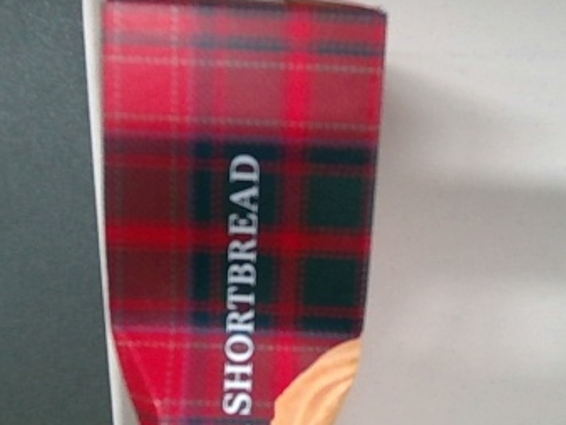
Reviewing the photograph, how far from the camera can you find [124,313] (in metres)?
0.093

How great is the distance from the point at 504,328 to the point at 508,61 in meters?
0.082

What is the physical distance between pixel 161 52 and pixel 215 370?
0.149 ft

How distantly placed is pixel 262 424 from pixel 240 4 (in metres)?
0.060

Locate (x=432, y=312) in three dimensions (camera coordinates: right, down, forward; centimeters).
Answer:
(4.7, 3.1, 20.1)

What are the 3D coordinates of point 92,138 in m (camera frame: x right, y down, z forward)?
(-0.055, -0.022, 0.191)

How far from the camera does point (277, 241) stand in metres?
0.091

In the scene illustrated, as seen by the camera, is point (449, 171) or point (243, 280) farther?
point (449, 171)

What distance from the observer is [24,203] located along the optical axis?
0.195 meters

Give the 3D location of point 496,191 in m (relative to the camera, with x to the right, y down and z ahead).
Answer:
(0.065, -0.006, 0.195)

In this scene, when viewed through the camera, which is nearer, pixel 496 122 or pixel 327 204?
pixel 327 204

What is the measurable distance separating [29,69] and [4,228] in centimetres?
4.8

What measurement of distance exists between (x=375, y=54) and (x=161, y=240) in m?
0.039

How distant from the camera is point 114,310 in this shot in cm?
9.3

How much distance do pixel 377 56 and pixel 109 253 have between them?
1.81 inches

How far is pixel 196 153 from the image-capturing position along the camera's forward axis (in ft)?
0.293

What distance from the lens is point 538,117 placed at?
0.192 m

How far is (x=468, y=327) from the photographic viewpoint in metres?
0.201

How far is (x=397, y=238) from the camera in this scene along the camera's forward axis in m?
0.197

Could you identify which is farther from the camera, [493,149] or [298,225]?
[493,149]

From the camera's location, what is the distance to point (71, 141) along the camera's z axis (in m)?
0.193
